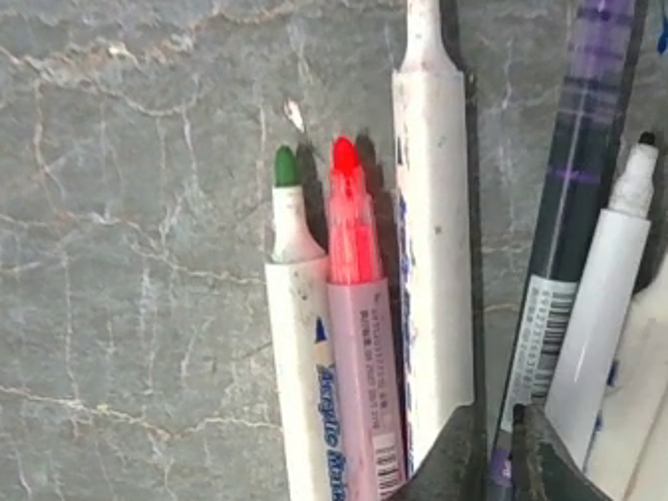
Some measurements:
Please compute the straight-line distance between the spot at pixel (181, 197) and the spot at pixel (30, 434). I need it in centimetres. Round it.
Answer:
6 cm.
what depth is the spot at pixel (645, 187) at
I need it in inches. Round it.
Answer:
6 in.
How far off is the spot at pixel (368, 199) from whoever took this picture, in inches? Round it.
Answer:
6 in.
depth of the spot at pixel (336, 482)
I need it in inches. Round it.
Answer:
7 in.
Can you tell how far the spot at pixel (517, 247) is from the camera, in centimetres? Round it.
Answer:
16 cm.
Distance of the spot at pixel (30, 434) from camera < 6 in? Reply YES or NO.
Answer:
NO.
